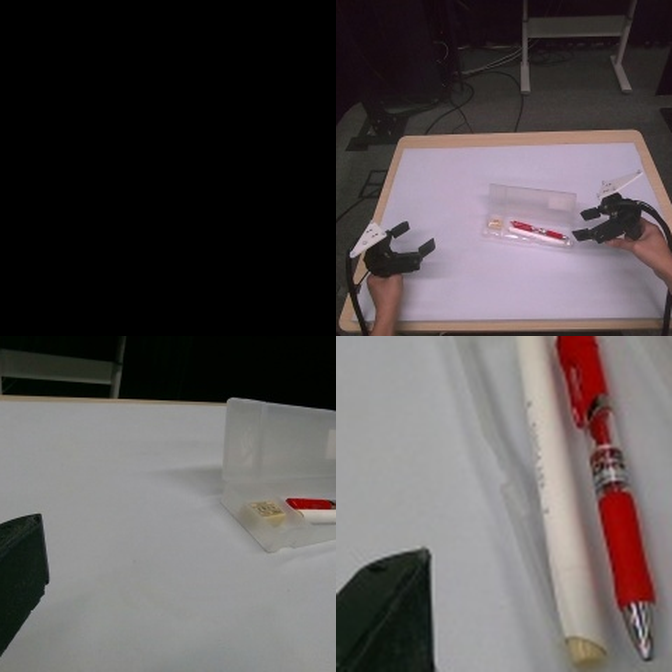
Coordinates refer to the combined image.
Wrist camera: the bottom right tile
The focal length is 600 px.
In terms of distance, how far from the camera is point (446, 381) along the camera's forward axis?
0.258 m

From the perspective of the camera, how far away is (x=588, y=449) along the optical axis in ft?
0.699

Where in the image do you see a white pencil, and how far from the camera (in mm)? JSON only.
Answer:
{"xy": [555, 493], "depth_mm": 195}

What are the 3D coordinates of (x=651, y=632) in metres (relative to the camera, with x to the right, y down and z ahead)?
(0.044, 0.038, 0.170)

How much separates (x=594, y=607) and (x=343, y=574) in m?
0.098

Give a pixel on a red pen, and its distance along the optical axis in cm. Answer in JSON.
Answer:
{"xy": [607, 476], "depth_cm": 19.4}

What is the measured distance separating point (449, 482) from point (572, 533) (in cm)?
6.2

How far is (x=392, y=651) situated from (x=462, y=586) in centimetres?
12.1

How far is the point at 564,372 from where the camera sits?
0.229 meters

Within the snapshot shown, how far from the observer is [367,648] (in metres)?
0.074

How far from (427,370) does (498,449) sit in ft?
0.197

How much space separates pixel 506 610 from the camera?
193 mm

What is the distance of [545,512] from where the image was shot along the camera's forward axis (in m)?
0.195

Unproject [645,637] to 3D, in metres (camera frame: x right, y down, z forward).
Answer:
(0.042, 0.039, 0.169)

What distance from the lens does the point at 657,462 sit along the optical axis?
20.5cm

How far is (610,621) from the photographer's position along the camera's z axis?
180 millimetres

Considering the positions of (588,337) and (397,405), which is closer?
(588,337)

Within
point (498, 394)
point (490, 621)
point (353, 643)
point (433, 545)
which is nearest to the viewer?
point (353, 643)

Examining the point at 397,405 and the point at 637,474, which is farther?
the point at 397,405
